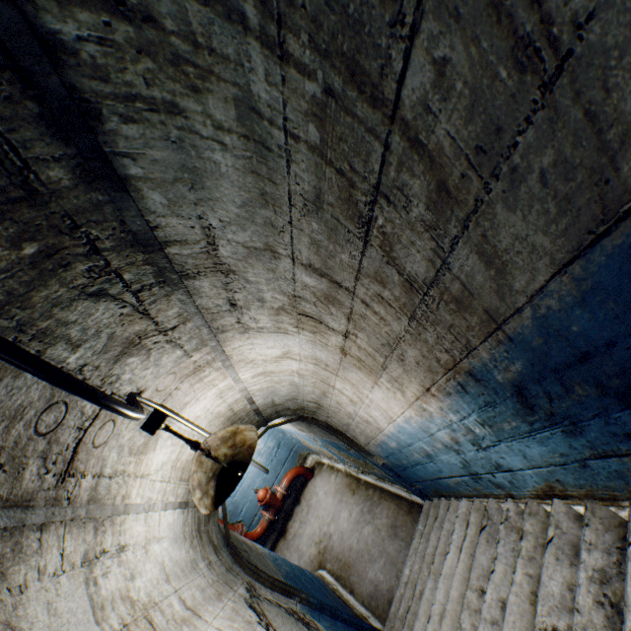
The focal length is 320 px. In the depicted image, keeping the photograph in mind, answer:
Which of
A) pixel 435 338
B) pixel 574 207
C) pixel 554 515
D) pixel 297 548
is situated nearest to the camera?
pixel 574 207

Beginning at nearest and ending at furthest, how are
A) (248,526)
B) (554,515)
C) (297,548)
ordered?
(554,515)
(297,548)
(248,526)

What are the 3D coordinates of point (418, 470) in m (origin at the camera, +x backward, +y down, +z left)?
(-3.55, 1.75, -1.16)

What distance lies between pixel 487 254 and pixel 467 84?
1.50 feet

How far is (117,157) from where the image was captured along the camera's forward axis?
756mm

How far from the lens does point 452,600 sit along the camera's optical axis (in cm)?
281

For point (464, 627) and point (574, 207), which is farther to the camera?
point (464, 627)

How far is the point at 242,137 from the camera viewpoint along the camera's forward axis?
2.72 feet

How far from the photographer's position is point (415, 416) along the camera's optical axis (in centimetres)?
226

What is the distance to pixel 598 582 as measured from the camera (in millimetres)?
1658

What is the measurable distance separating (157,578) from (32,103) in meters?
2.21

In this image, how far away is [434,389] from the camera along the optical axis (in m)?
1.79

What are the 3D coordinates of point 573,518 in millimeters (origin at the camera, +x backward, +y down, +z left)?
(-2031, 1304, -1660)

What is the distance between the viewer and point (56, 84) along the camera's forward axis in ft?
1.96

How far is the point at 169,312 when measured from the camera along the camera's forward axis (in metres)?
1.25

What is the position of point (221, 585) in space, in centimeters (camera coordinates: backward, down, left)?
(-247, 211, 74)

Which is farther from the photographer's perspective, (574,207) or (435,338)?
(435,338)

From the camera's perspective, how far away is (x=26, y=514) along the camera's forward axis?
0.99 meters

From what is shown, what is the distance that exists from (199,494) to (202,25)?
69.1 inches

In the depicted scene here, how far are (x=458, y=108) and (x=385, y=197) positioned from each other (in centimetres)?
29

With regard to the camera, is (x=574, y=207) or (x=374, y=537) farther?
(x=374, y=537)

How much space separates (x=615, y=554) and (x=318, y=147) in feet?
8.15

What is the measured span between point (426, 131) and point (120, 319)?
43.5 inches
